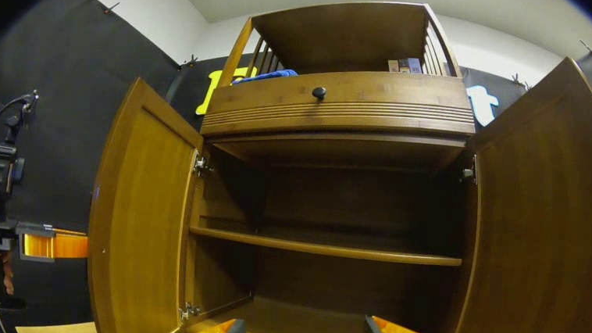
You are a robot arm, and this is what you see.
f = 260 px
<question>Estimate the distance between the camera and the point at [139, 69].
A: 38.4 in
B: 22.4 in</question>
<answer>A</answer>
<question>Guess how far the point at [248, 203] is from the lens.
A: 28.1 in
B: 15.6 in</question>
<answer>A</answer>
<question>Tell me the distance from the viewpoint to the point at [183, 79].
A: 18.9 in
B: 51.2 in
C: 31.1 in
D: 84.4 in</question>
<answer>B</answer>
<question>Distance of the point at [194, 241] from the lens?
A: 27.8 in
B: 19.3 in</question>
<answer>B</answer>
<question>Range to the point at [255, 216]?
A: 76.9 in
B: 47.5 in
C: 18.1 in
D: 29.3 in</question>
<answer>D</answer>
